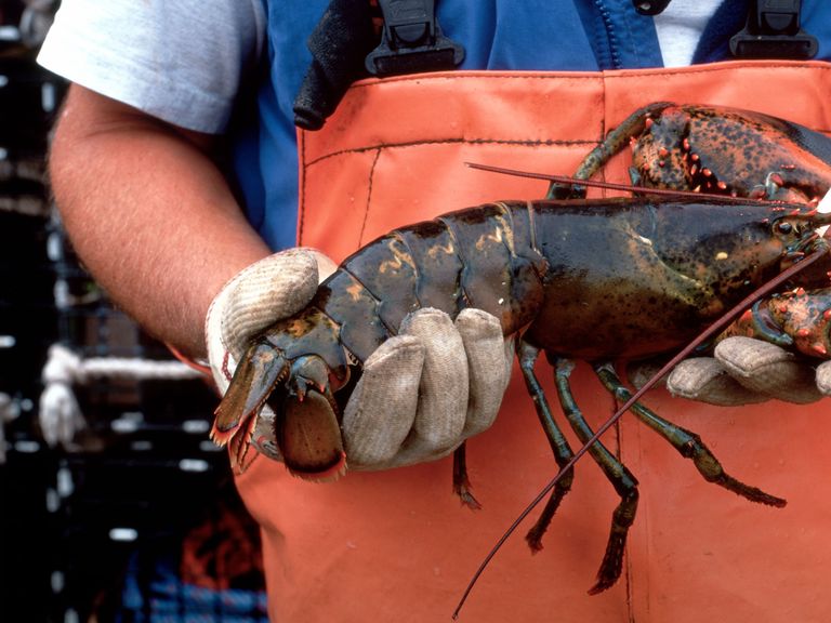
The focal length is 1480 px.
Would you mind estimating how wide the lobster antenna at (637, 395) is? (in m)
0.004 m.
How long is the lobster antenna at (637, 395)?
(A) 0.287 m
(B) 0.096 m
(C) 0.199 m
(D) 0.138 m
A
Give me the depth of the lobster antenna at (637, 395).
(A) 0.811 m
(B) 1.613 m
A
